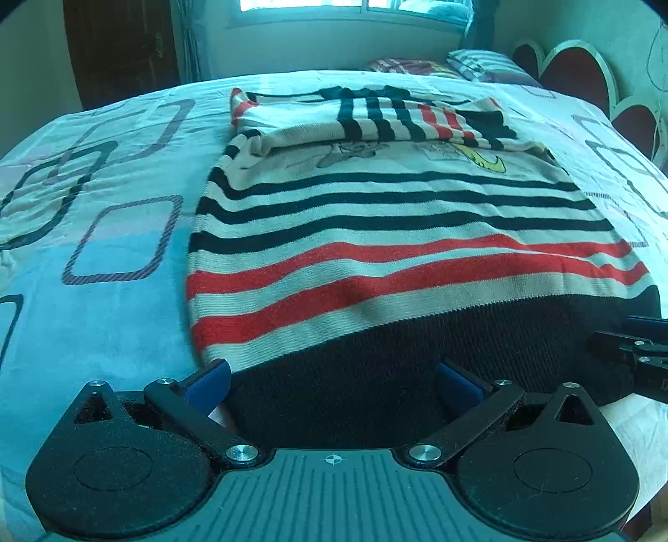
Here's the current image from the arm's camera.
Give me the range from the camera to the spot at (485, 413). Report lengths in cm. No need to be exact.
roughly 7 cm

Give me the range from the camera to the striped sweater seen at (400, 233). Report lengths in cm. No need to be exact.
roughly 23 cm

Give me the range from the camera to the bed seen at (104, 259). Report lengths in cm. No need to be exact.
roughly 22 cm

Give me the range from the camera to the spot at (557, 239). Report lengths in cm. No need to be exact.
roughly 24 cm

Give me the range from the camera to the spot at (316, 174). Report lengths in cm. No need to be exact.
roughly 28 cm

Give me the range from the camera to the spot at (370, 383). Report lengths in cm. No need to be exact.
roughly 15 cm

